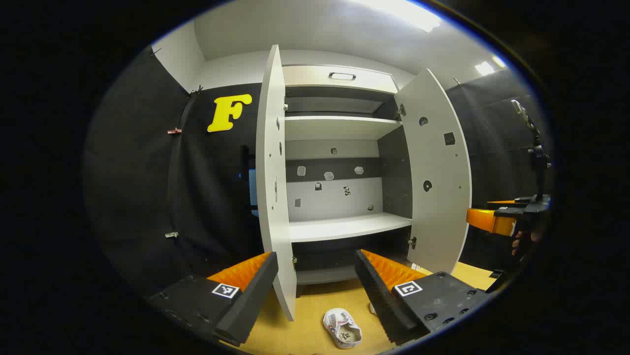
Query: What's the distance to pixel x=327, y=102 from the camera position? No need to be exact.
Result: Pixel x=327, y=102 lies at roughly 0.65 meters from the camera.
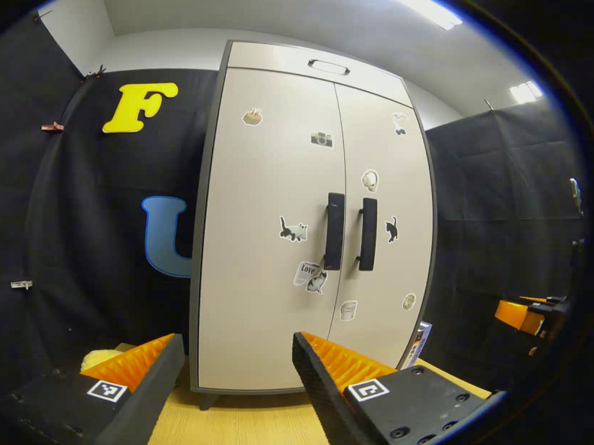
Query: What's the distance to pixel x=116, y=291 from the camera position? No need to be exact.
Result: Pixel x=116, y=291 lies at roughly 0.58 meters from the camera.
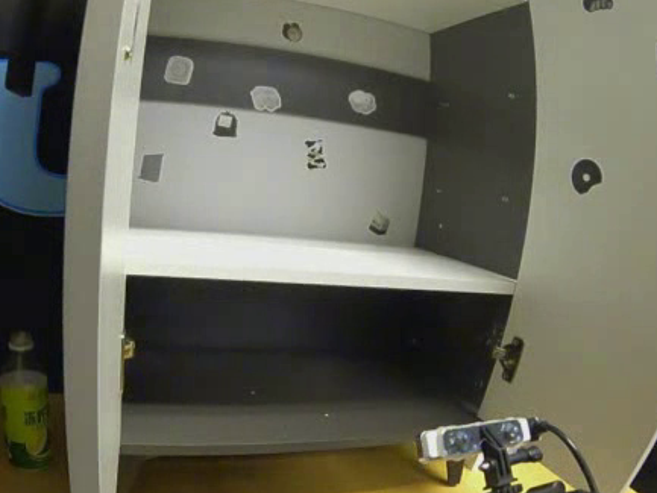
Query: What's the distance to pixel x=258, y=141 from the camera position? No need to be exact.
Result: Pixel x=258, y=141 lies at roughly 0.70 meters from the camera.
